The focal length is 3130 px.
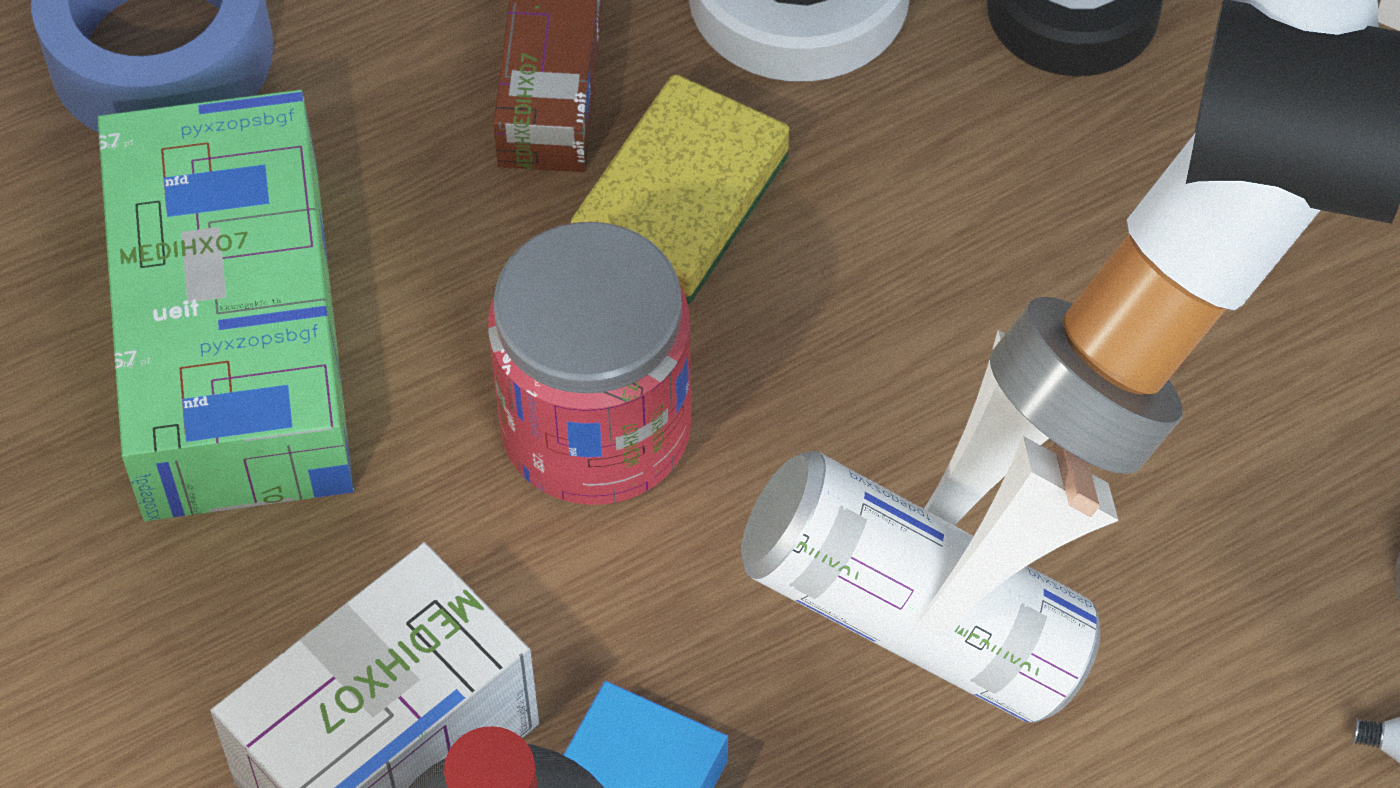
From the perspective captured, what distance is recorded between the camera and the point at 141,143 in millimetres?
1465

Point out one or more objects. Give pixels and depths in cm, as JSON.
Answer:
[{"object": "sponge", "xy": [690, 176], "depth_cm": 149.8}, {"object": "can", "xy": [897, 573], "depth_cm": 115.0}]

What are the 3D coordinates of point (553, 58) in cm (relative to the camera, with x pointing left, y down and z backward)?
(7.1, -16.3, -151.9)

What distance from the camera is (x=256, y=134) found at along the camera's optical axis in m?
1.467

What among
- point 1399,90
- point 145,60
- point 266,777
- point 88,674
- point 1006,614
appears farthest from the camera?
point 145,60

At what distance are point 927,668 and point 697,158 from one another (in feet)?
1.311

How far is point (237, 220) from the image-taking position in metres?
1.443

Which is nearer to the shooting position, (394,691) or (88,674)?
(394,691)

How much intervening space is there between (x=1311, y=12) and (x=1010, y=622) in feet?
0.835

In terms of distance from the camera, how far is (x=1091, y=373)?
1113 millimetres

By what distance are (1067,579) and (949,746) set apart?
10.0 centimetres

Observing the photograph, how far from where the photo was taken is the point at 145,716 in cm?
138.6

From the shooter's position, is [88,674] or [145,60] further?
[145,60]

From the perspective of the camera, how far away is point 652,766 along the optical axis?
1341 millimetres

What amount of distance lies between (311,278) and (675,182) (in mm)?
186

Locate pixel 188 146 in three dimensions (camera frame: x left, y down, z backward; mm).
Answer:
(239, -116, -1464)

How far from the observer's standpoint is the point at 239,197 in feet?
4.755

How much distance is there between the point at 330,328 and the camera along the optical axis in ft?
4.701
